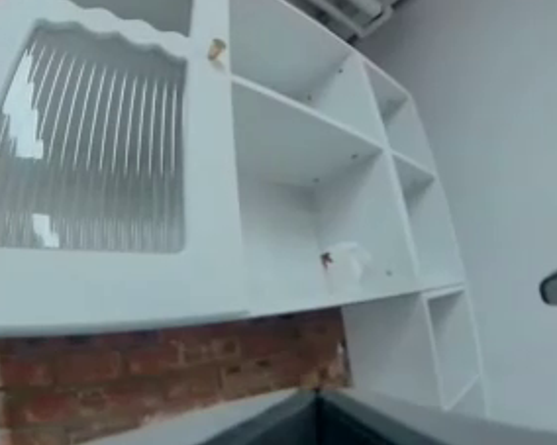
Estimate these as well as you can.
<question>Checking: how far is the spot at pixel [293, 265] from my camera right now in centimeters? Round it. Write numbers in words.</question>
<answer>Sixty-eight centimetres</answer>
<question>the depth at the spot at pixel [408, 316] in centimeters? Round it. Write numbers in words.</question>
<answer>Fifty-seven centimetres</answer>
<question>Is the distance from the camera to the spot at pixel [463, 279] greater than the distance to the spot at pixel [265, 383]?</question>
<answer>Yes</answer>
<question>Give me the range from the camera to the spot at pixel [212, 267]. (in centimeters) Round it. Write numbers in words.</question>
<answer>Twenty-eight centimetres</answer>
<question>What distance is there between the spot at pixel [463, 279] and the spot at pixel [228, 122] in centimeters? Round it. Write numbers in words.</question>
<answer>Seventy-five centimetres</answer>
